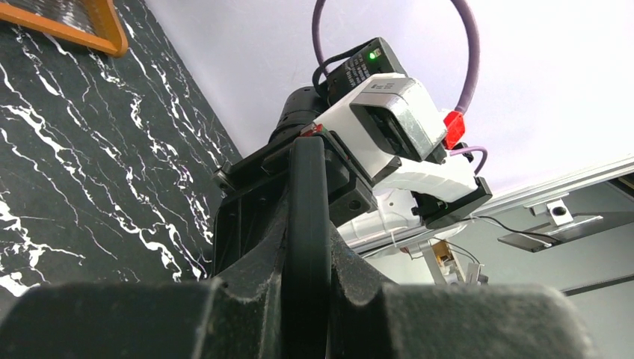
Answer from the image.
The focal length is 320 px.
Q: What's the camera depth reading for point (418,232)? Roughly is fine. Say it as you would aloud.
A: seven hundred thirty millimetres
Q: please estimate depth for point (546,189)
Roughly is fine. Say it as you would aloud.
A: seven hundred fifty-one millimetres
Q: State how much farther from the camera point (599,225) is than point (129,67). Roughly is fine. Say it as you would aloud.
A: one hundred thirty-six millimetres
